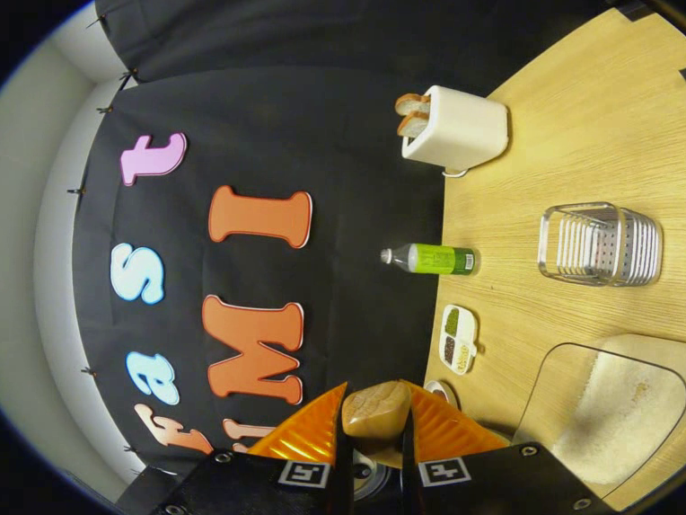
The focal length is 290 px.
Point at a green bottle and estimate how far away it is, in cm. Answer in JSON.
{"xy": [433, 259], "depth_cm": 54.8}
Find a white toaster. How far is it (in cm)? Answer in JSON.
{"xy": [458, 137], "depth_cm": 43.2}
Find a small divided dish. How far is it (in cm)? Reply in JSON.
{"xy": [458, 340], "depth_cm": 60.8}
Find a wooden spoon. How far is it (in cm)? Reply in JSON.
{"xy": [375, 416], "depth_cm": 8.2}
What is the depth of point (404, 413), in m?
0.086
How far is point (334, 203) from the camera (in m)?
0.783
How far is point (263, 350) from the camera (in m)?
0.745
